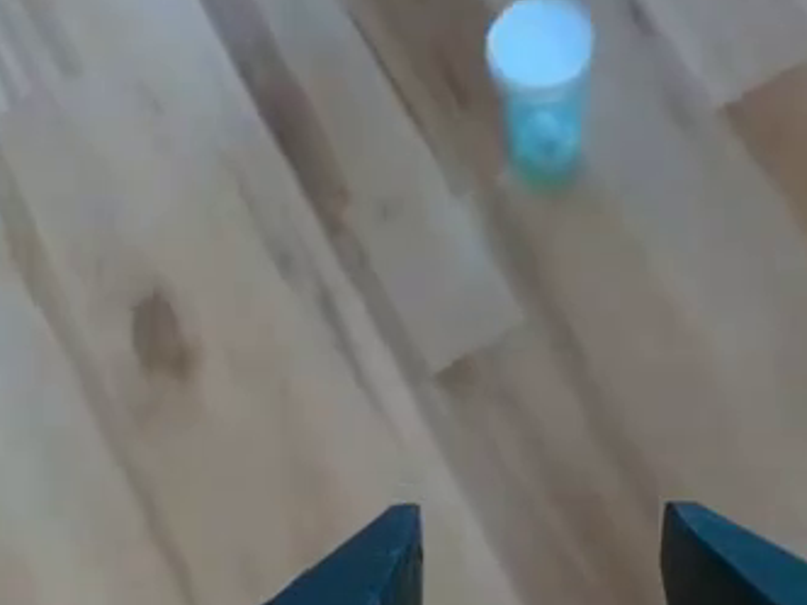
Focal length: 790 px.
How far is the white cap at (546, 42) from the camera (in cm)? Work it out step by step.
True size ≈ 2.7 cm
Edge pixels: (487, 42), (591, 42)
Size in the image = 591 - 487 = 104 px
Depth = focal length * true size / size in the image = 790 * 2.7 / 104 = 20.5 cm
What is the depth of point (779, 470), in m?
0.234
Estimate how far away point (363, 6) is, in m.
0.278
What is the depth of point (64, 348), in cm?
26.5
